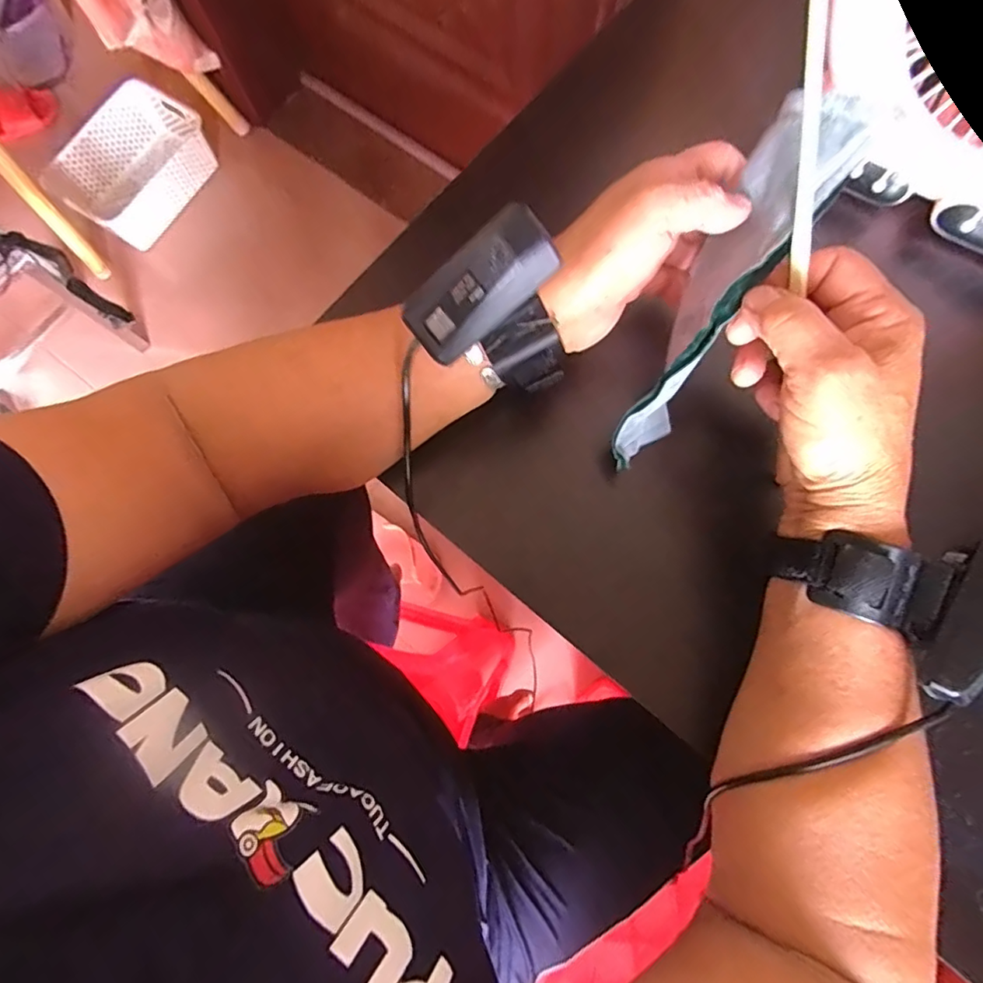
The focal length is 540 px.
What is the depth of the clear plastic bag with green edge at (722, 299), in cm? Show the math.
Opposite edges: (864, 101), (611, 457)
Actual span ≈ 22.1 cm
Span in pixels = √((864 − 611)² + (457 − 101)²) = 437 px
Distance = focal length × actual span / span in pixels = 540 × 22.1 / 437 = 27.3 cm
